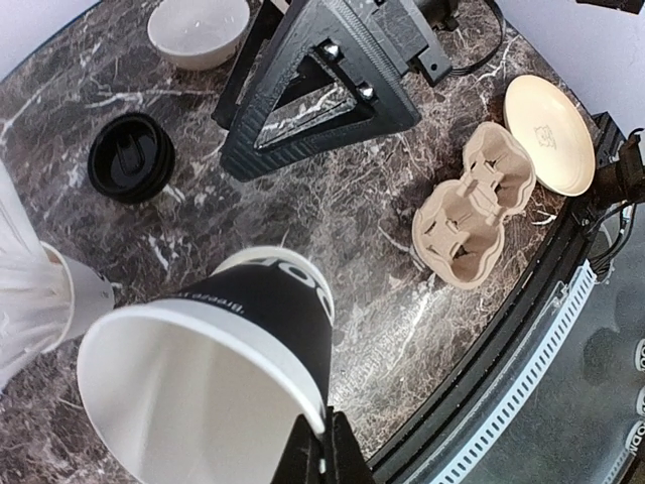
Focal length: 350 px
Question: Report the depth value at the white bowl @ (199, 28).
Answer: Roughly 13.9 inches from the viewpoint.

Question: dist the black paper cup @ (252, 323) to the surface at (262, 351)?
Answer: Approximately 0.5 inches.

